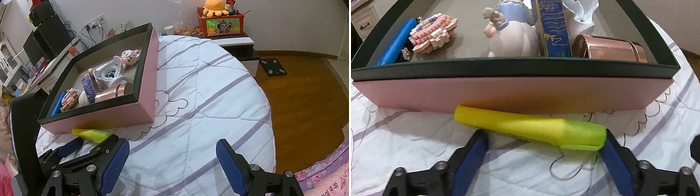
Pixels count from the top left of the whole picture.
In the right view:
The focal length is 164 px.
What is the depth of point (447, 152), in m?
0.100
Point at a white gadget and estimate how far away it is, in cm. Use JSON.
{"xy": [582, 5], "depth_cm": 14.2}
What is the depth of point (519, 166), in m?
0.102
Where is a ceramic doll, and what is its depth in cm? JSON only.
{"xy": [508, 29], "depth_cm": 11.1}
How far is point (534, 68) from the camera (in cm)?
8.3
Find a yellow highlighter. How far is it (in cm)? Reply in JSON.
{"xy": [529, 127], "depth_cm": 9.8}
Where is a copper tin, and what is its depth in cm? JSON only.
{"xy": [614, 49], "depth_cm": 10.4}
